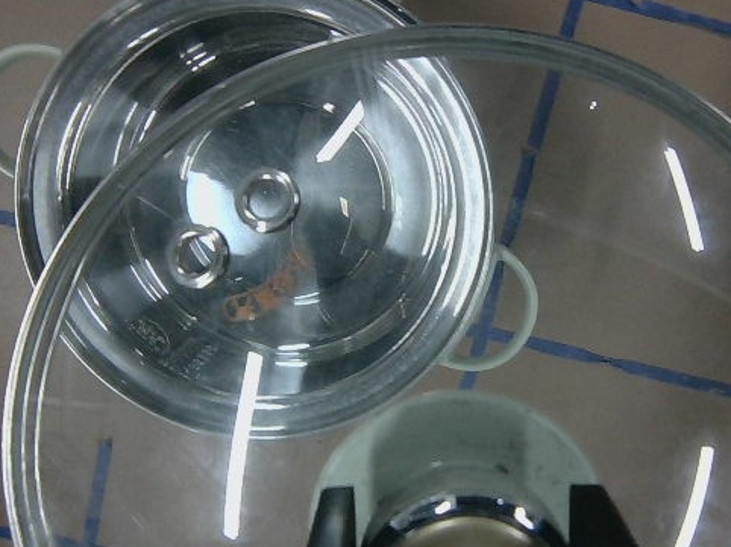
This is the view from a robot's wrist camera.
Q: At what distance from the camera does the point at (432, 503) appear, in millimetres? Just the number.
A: 139
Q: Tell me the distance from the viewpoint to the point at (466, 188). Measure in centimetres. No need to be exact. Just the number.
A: 36
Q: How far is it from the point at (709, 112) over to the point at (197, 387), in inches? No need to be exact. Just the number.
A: 11
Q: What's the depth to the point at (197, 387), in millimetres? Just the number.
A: 371
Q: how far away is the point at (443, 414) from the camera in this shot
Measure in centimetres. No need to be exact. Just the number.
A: 18
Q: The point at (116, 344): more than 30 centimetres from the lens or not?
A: Yes.
